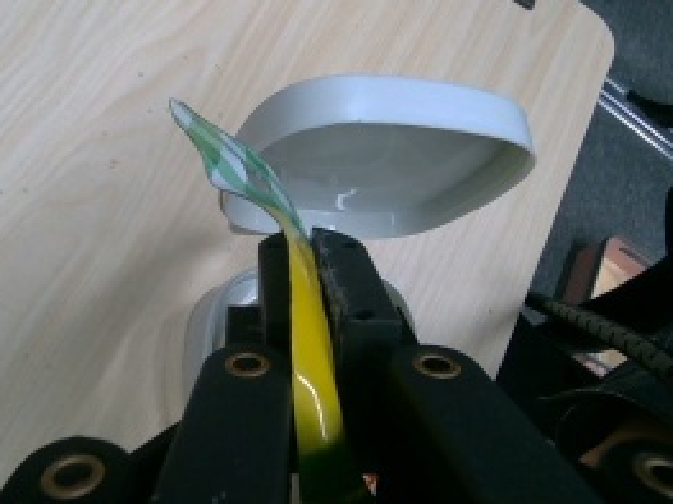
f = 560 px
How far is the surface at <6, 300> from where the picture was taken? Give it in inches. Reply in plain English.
The estimated depth of the surface at <6, 300> from the camera is 9.2 inches.

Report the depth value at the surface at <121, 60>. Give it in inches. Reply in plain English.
The estimated depth of the surface at <121, 60> from the camera is 11.0 inches.

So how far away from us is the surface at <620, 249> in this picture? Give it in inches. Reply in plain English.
The distance from the camera to the surface at <620, 249> is 46.1 inches.

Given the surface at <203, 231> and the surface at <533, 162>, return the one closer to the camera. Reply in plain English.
Of the two, the surface at <203, 231> and the surface at <533, 162>, the one nearest the camera is the surface at <533, 162>.

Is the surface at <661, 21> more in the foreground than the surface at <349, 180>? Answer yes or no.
No

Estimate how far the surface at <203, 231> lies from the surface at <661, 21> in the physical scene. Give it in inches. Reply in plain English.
Measured in 3D, the distance from the surface at <661, 21> to the surface at <203, 231> is 60.9 inches.

